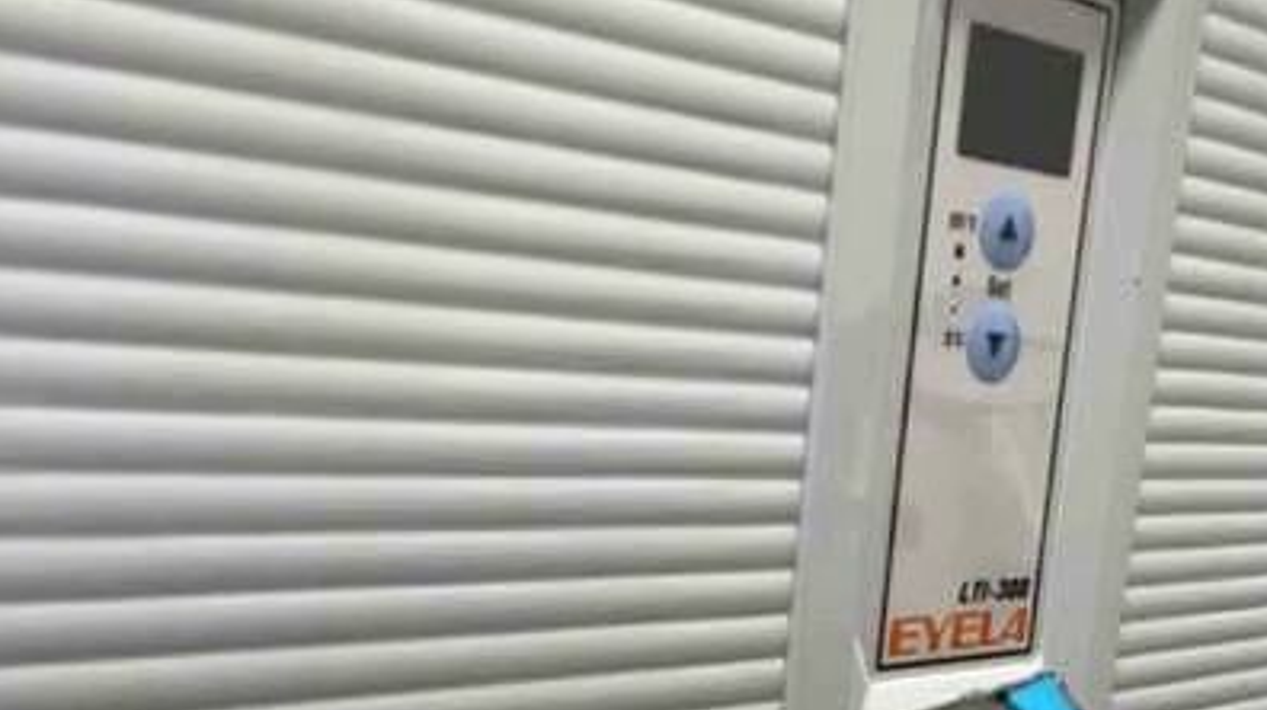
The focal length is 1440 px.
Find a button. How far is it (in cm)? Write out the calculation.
Location: (1006, 219)
Opposite edges: (1006, 190), (1006, 270)
Span in pixels = 270 - 190 = 80 px
Physical span ≈ 1.2 cm
Distance from the camera = focal length * physical span / span in pixels = 1440 * 1.2 / 80 = 21.6 cm
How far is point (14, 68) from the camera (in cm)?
14.5
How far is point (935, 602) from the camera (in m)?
0.23
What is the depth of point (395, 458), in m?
0.17
